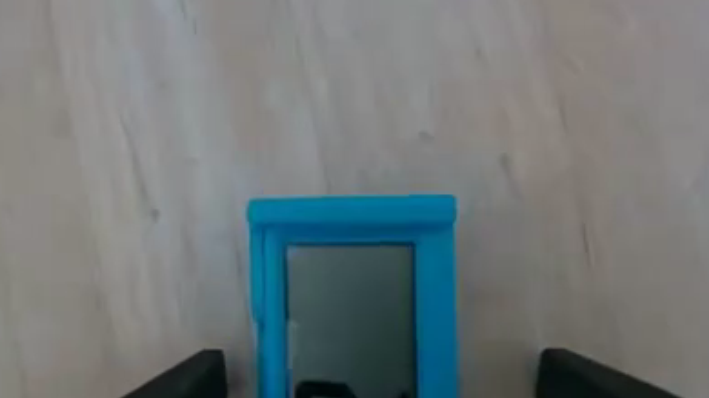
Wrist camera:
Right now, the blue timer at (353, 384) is 1.8 cm from the gripper tips.
